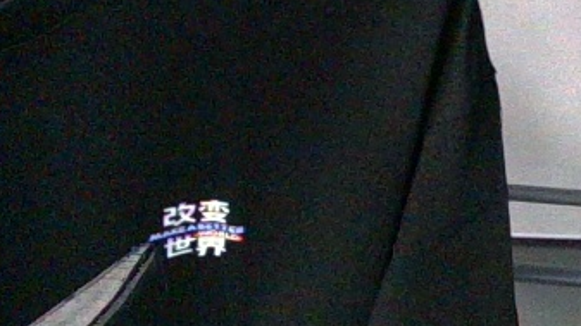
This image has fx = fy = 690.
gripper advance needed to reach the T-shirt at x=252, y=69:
7.7 in
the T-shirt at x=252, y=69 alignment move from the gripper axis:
2.4 in to the left, 2.1 in down
